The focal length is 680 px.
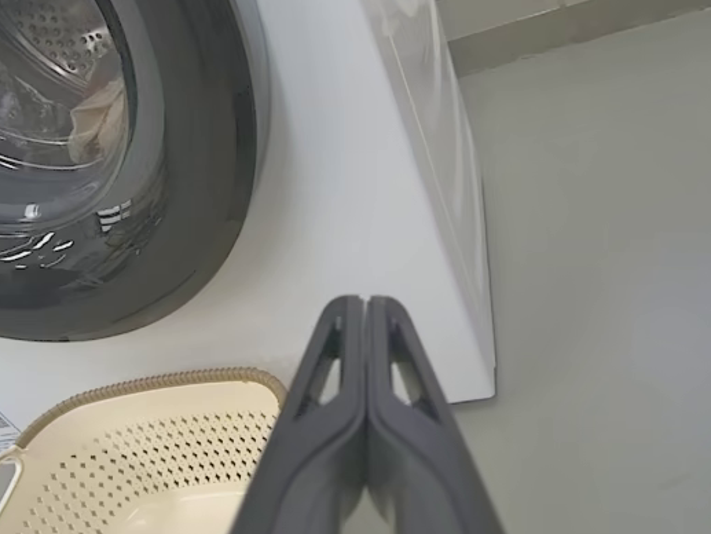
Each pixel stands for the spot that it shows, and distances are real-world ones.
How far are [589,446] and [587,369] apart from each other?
80 mm

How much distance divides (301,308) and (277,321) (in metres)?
0.03

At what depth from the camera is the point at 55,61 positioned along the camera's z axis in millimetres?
547

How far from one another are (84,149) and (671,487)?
53.7cm

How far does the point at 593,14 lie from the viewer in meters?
1.07

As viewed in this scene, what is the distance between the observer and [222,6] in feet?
1.16

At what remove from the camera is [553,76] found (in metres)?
1.07

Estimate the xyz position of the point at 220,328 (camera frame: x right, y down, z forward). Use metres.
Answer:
(-0.113, 0.052, 0.577)

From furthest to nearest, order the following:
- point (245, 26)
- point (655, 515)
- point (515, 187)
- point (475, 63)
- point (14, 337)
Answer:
point (475, 63) > point (515, 187) > point (14, 337) > point (655, 515) > point (245, 26)

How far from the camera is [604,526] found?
1.636 feet

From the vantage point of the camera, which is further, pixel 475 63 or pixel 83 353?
pixel 475 63

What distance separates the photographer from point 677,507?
491 millimetres

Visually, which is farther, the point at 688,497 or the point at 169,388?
the point at 169,388

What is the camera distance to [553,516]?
1.701ft

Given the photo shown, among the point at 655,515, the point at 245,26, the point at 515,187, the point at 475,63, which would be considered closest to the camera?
the point at 245,26

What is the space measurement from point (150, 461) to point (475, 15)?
2.887 feet

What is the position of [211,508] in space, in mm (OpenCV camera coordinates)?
(-134, 226, 650)

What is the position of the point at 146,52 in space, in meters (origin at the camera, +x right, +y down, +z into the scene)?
(-0.123, -0.126, 0.386)

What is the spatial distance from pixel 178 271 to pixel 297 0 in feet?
0.67

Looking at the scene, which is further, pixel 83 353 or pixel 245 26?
pixel 83 353

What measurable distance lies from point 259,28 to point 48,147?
11.07 inches

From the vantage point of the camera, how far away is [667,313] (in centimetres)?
62.5

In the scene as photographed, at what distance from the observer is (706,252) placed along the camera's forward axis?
0.67m
